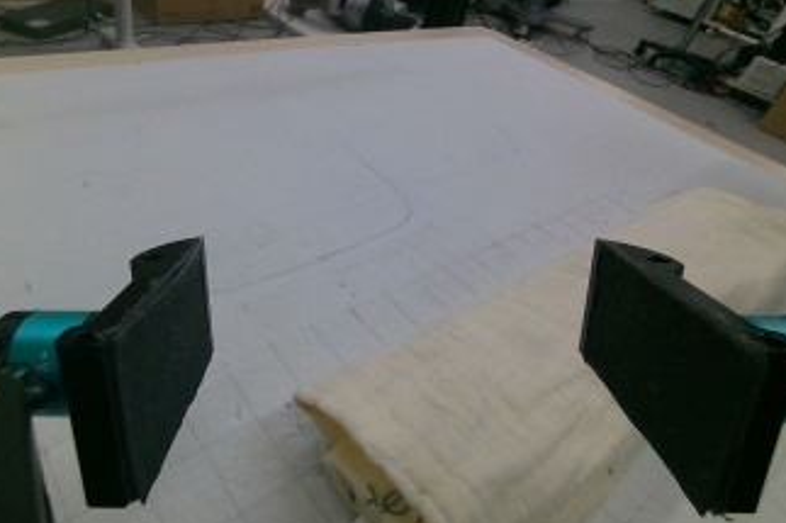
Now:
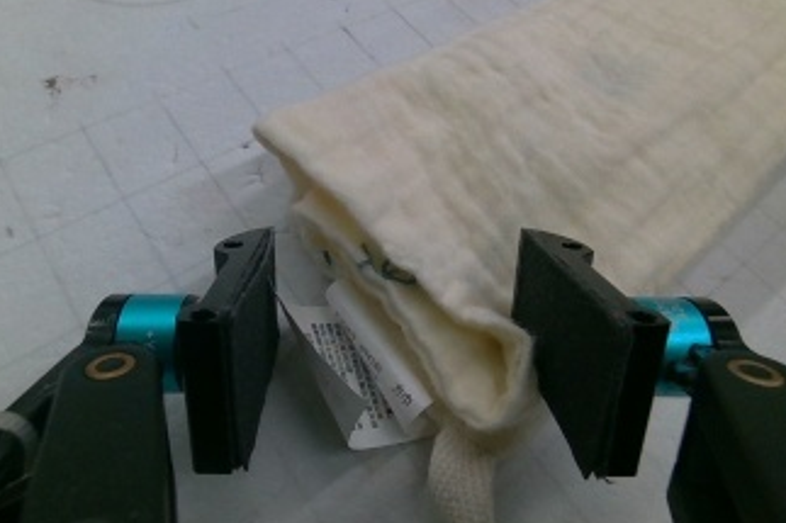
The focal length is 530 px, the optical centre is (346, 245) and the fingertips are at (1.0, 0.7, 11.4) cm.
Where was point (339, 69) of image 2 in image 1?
[351, 342]
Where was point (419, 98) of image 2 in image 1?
[413, 364]
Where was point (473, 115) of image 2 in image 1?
[450, 374]
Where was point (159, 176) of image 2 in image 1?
[228, 430]
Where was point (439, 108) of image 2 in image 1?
[426, 370]
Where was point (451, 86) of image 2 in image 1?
[433, 353]
